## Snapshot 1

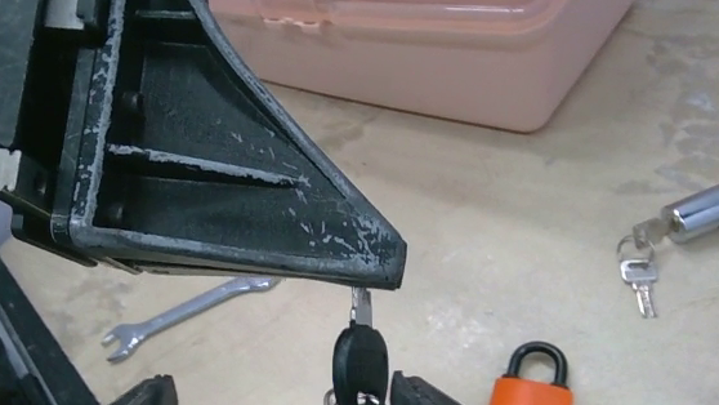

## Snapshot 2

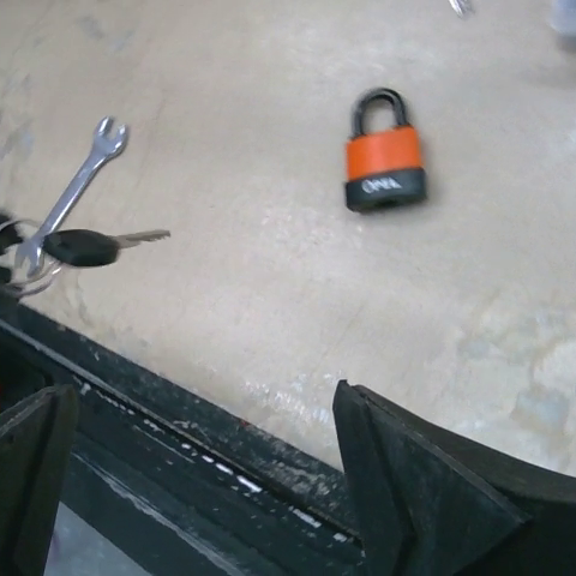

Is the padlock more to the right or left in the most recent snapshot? Right
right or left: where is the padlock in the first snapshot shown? Right
